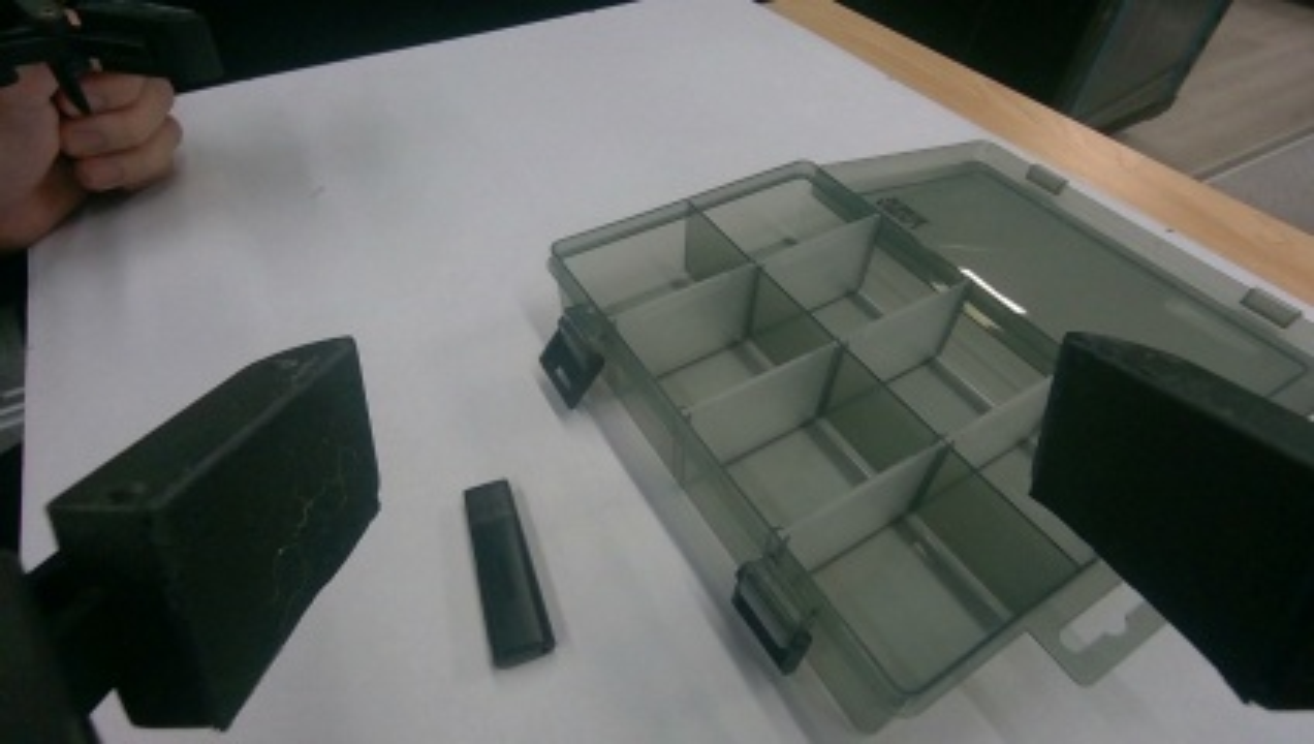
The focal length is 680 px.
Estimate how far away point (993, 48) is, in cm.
135.6
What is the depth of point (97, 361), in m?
0.275
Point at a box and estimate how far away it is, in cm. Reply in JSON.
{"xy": [804, 404], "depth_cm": 24.3}
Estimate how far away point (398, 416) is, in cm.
25.8
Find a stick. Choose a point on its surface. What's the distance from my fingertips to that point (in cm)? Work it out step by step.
Where the fingertips would meet: pixel (709, 410), depth ~ 11.2 cm
Stick: pixel (509, 568), depth ~ 20.8 cm
Forward = object depth - fingertip depth = 20.8 - 11.2 = 9.6 cm
Right of the fingertips ~ -5.4 cm
Down from the fingertips ~ 5.5 cm
Distance = sqrt(forward**2 + right**2 + down**2) = sqrt(9.6**2 + (-5.4)**2 + 5.5**2) = 12.3 cm
